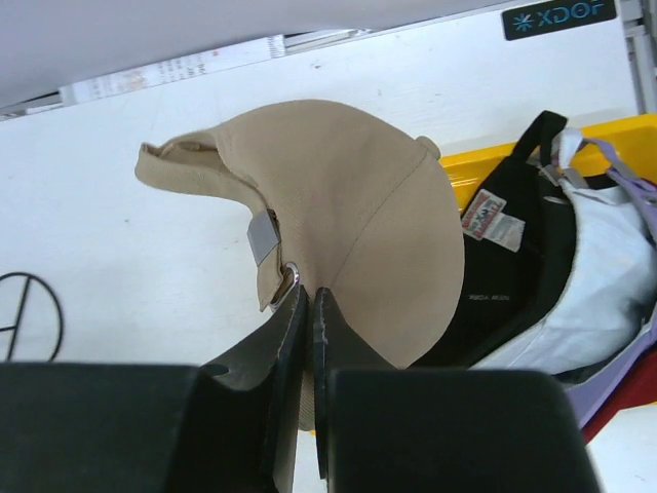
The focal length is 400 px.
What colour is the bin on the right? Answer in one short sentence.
The bin is yellow.
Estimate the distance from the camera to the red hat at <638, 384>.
Estimated at 26.0 cm.
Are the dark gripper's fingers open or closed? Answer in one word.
Closed
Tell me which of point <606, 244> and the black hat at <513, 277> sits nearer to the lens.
Looks like point <606, 244>.
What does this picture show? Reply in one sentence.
A tan cap is seen over a white surface, next to a container with several other caps in it.
